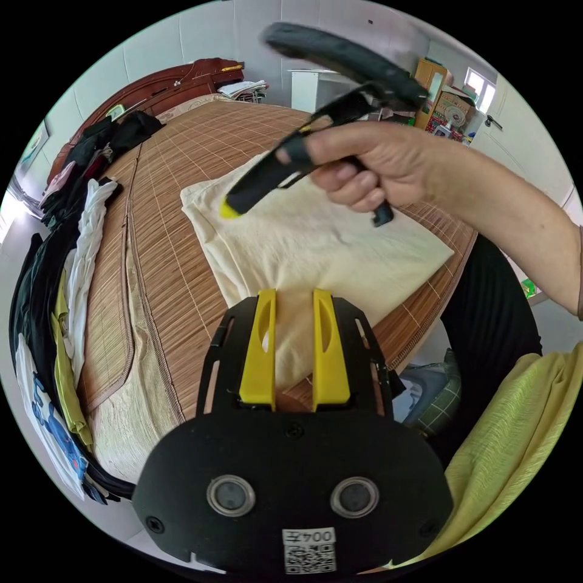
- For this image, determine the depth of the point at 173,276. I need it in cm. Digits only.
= 30.2
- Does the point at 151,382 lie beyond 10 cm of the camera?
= Yes
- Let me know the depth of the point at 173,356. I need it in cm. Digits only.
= 23.7
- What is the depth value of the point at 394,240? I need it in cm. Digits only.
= 26.8
